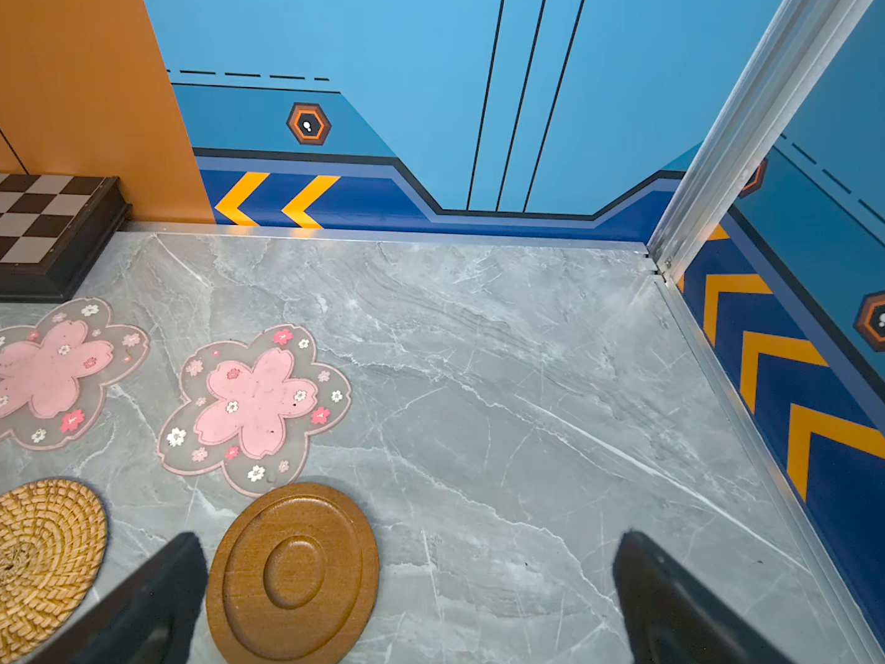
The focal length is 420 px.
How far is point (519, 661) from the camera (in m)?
0.259
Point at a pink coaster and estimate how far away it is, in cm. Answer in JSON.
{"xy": [40, 373], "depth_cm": 36.7}
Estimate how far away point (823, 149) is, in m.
0.371
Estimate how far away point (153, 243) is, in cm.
48.3
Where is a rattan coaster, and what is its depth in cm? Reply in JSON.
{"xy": [7, 577], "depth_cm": 26.9}
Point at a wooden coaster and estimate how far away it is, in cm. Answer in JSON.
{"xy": [292, 580], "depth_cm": 27.8}
